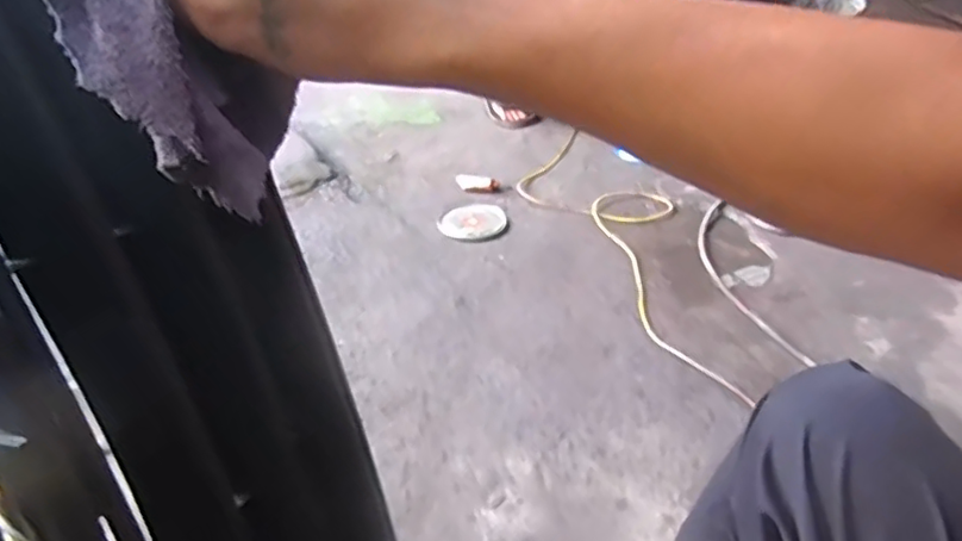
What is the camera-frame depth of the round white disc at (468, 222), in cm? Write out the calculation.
Opposite edges: (437, 227), (507, 218)
Real span across the view ~ 16.6 cm
Span in pixels = sqrt((507 - 437)**2 + (227 - 218)**2) = 71 px
Focal length ~ 700 px
Depth = focal length * real span / span in pixels = 700 * 16.6 / 71 = 163.7 cm
